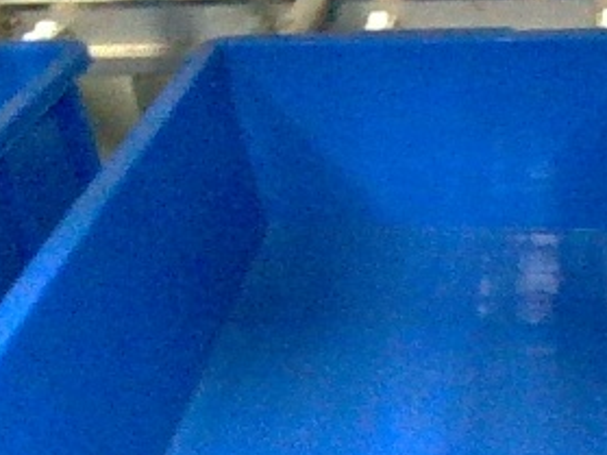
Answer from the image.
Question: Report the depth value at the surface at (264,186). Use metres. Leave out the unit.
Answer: 0.785

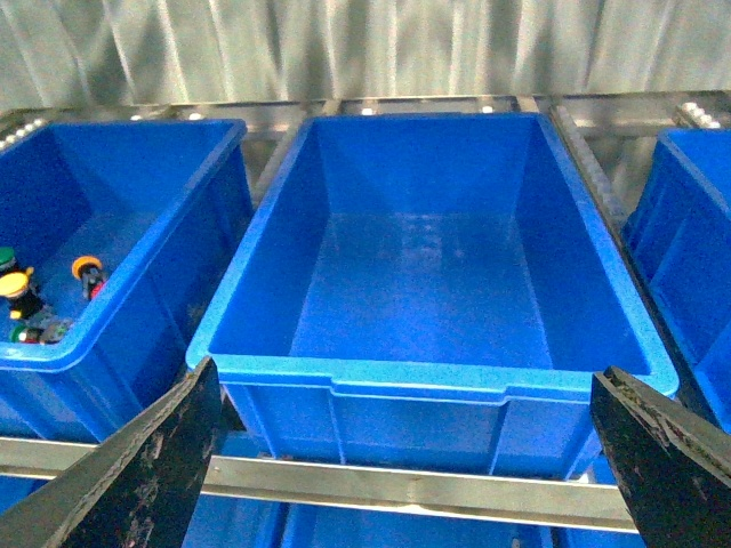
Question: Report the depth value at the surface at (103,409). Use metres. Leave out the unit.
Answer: 0.394

